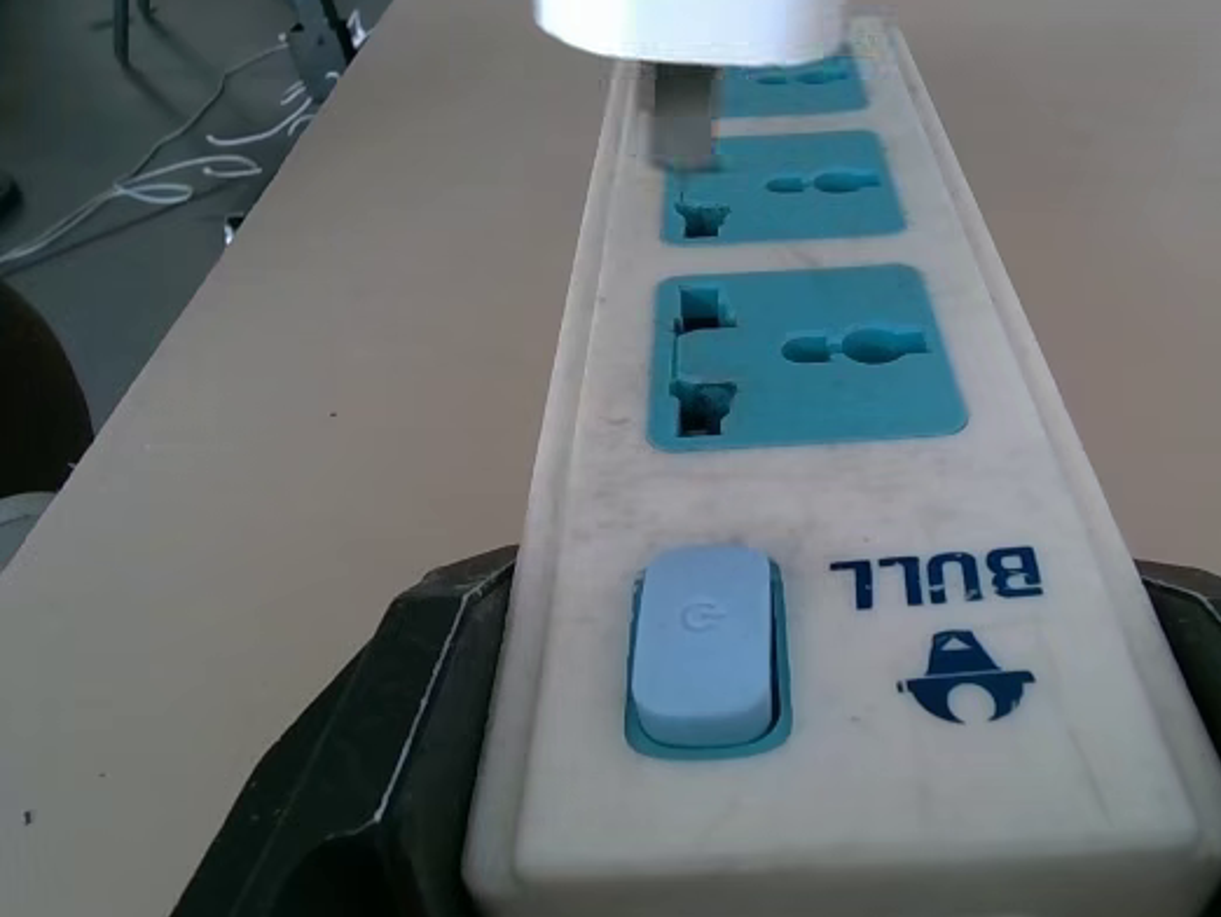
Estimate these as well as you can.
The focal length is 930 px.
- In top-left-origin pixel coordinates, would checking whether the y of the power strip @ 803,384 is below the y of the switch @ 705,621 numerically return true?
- yes
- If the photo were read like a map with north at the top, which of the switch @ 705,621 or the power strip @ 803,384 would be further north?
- the power strip
